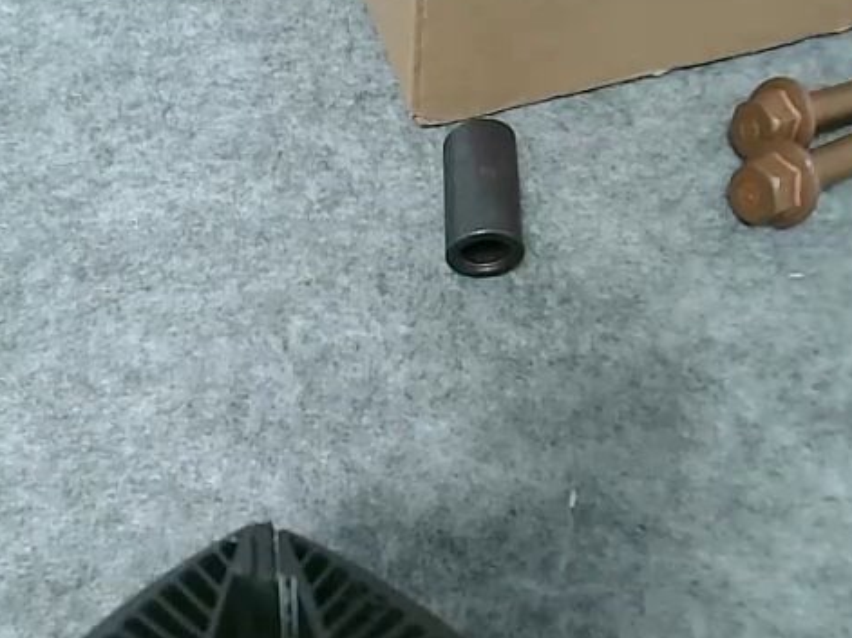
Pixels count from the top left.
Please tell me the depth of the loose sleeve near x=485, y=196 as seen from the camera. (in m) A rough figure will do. 0.19
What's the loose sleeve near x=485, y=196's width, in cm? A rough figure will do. 2
